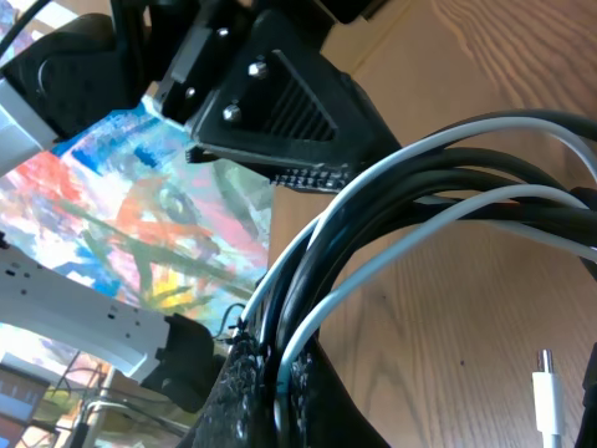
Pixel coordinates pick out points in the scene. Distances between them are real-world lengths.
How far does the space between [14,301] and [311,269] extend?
0.390 metres

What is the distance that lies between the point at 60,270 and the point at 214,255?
1.733 feet

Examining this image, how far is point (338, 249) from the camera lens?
89 mm

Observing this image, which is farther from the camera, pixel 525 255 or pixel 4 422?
pixel 4 422

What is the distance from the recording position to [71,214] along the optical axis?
1085 millimetres

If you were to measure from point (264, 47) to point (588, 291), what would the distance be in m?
0.255

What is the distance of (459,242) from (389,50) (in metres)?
0.443

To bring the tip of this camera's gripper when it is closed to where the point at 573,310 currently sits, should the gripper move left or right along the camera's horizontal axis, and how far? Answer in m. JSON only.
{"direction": "right", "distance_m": 0.185}

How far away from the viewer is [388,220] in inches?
3.75

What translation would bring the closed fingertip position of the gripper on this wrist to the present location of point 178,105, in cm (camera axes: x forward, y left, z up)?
(8.5, 4.7, 8.8)

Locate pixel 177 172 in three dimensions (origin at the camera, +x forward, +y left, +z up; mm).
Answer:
(983, 303, 128)

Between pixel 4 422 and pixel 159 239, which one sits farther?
pixel 4 422

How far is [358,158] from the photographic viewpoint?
0.143 metres

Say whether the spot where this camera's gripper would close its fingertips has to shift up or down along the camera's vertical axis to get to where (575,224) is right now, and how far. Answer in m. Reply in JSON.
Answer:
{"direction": "up", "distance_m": 0.034}

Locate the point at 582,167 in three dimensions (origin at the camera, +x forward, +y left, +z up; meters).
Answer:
(0.314, -0.210, 0.042)

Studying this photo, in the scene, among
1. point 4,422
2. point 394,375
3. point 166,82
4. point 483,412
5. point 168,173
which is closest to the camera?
point 166,82

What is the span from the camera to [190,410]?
0.464 m

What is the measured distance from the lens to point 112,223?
3.632ft

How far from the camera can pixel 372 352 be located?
1.343ft

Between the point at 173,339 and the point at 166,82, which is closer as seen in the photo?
the point at 166,82

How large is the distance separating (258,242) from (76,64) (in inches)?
36.73

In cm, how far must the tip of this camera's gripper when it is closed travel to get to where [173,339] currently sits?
40.6

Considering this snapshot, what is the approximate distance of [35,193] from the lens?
40.71 inches

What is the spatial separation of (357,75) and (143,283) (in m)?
0.938

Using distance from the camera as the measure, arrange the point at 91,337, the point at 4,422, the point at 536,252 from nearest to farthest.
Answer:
1. the point at 536,252
2. the point at 91,337
3. the point at 4,422

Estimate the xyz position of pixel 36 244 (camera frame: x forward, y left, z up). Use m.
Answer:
(1.167, 0.799, -0.063)

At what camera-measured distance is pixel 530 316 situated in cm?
29.5
